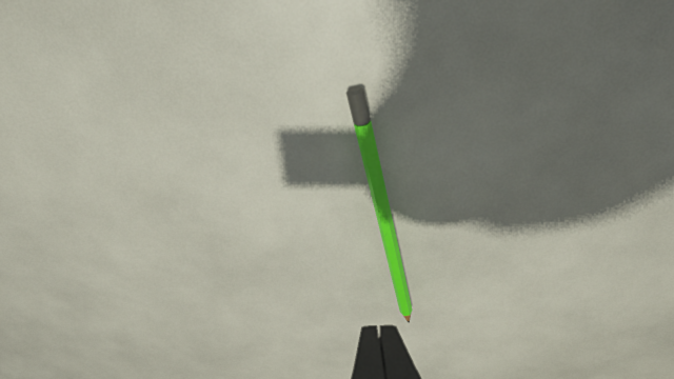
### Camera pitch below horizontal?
53°.

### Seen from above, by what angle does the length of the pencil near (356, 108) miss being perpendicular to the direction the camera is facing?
76°.

